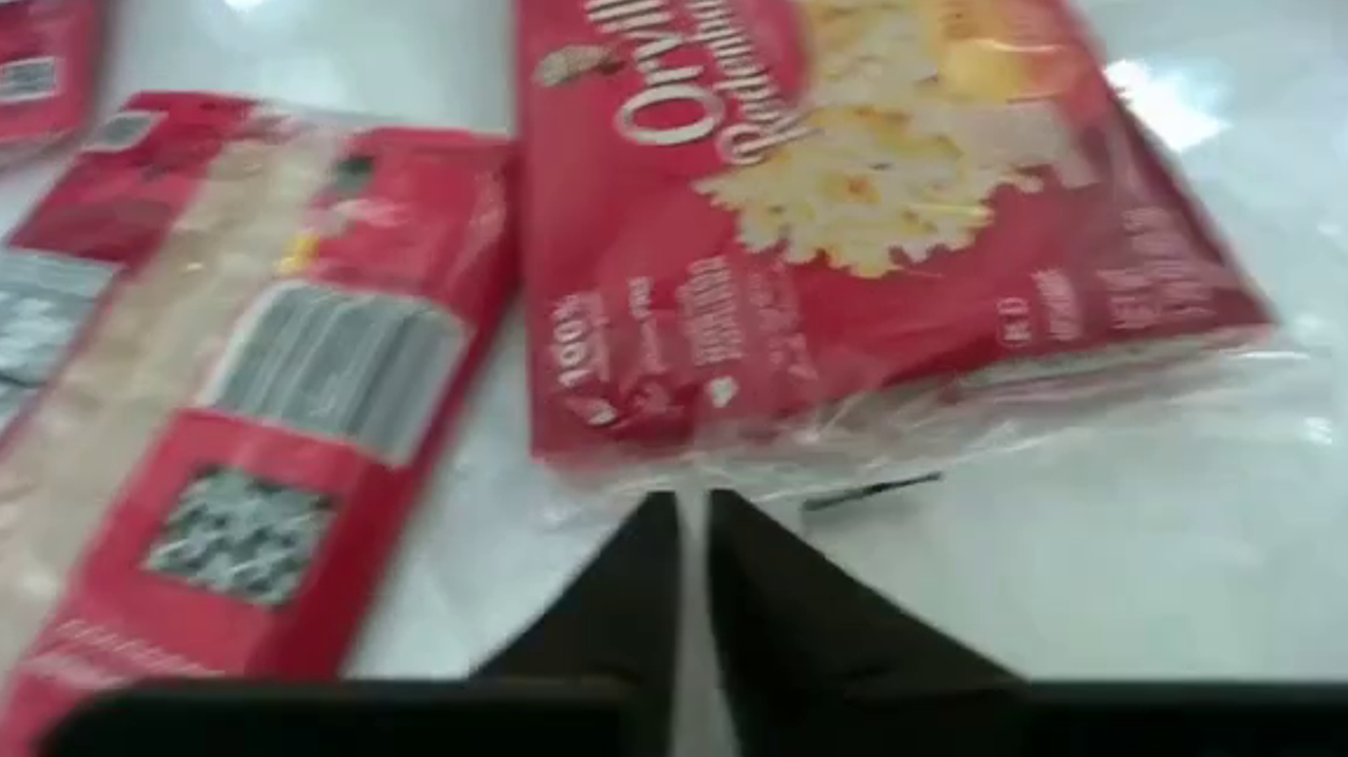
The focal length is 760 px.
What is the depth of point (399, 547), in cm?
11.6
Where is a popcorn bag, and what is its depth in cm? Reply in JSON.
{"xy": [854, 188], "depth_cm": 11.9}
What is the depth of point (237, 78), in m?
0.183
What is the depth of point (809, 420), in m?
0.108
